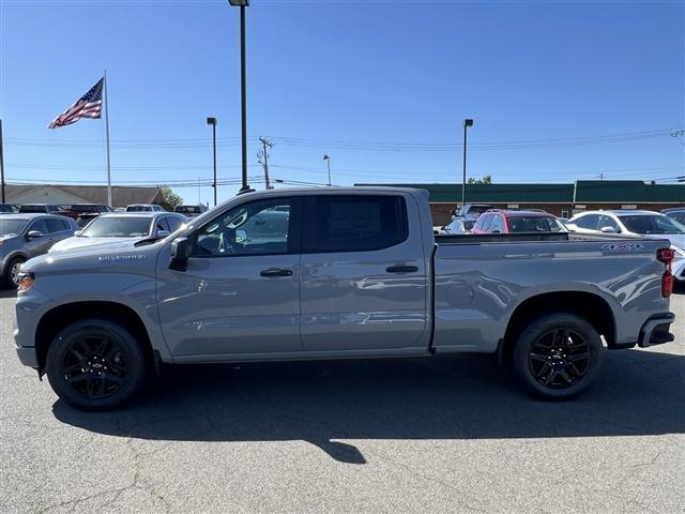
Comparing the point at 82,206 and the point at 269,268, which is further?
the point at 82,206

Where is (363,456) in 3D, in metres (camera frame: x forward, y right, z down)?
(3.48, 0.15, 1.41)

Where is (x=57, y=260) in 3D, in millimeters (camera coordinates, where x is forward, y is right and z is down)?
(4145, -2404, 32)

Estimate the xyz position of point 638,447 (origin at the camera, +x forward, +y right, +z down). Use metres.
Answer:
(3.62, 2.18, 1.40)

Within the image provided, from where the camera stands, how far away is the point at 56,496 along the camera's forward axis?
3.02 m

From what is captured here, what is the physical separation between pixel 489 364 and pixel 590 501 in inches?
107

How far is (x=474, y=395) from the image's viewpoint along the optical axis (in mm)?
4645

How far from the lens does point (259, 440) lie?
373 cm

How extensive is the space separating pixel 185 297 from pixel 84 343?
1.00 m

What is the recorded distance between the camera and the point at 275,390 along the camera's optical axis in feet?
15.6

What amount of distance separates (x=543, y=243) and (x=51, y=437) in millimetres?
4340

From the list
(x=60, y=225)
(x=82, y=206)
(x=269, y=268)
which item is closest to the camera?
(x=269, y=268)

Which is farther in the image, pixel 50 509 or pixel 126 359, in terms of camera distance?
pixel 126 359

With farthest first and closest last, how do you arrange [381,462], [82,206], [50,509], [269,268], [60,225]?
[82,206]
[60,225]
[269,268]
[381,462]
[50,509]

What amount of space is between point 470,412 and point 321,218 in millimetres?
2117

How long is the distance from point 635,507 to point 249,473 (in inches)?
93.1

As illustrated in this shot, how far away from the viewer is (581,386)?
4453 millimetres

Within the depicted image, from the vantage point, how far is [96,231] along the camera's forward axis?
1066 cm

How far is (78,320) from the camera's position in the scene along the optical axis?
13.9ft

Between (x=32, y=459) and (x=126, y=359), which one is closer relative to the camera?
(x=32, y=459)

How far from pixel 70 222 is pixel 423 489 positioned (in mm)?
13280

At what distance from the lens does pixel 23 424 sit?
401cm

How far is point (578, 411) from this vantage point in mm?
4262
